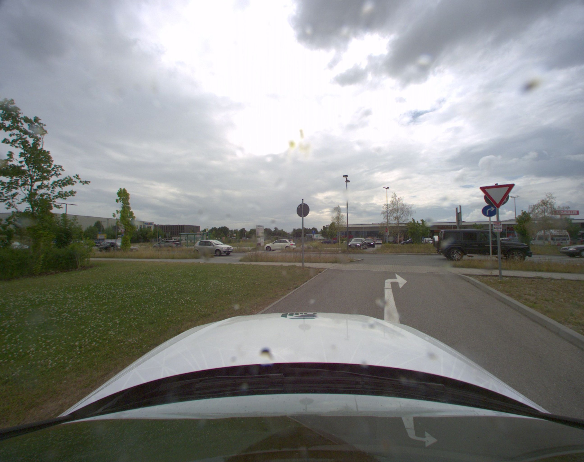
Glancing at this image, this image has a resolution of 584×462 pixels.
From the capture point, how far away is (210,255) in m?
18.1

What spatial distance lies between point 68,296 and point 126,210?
17580mm

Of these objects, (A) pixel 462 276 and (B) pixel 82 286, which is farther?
(A) pixel 462 276

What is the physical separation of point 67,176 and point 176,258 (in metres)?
8.11

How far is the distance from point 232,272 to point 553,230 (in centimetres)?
3437

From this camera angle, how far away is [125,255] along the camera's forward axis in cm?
1785

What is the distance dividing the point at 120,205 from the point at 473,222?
3146 inches

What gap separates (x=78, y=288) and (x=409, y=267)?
11700 millimetres

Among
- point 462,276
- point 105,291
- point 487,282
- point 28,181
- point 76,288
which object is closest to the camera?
point 105,291

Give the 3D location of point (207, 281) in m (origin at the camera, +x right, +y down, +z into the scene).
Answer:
(-2.68, 1.56, 6.63)

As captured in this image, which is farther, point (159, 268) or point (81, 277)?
point (159, 268)

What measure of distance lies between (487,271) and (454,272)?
1.77 m

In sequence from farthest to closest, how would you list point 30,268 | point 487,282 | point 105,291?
point 30,268 > point 487,282 > point 105,291

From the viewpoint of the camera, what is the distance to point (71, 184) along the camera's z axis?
9683 millimetres

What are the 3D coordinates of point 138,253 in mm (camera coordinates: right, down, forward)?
(-12908, 1930, 17854)

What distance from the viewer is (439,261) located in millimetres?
13551

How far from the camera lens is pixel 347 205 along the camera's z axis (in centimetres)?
2091

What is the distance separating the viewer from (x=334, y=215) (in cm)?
3582

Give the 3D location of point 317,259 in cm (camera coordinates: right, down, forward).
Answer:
(129, 178, 1327)

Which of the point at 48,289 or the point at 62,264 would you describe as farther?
the point at 62,264

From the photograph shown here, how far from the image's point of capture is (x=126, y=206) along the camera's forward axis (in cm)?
1975

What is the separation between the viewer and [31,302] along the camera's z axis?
459 centimetres

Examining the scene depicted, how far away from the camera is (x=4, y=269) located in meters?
7.34
